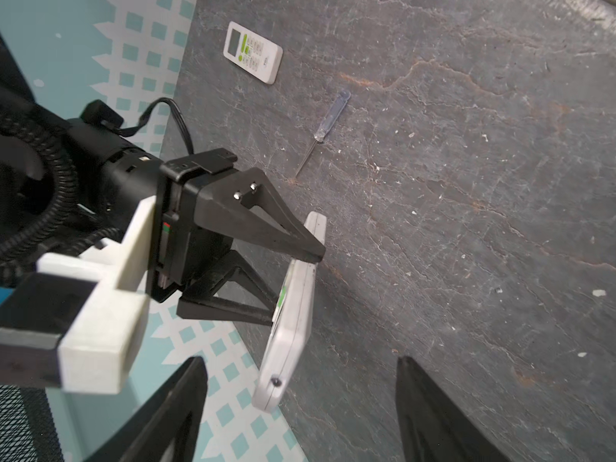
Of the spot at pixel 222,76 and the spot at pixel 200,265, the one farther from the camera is the spot at pixel 222,76.
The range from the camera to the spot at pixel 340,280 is 16.3 inches.
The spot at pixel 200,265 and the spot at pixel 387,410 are 14.8 inches apart.
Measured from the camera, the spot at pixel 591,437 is 10.5 inches away.
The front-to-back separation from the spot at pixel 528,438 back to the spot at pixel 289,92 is 4.6 inches.
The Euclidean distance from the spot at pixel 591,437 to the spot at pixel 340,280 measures 11.5 inches.
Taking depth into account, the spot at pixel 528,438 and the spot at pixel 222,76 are 27.1 inches apart.
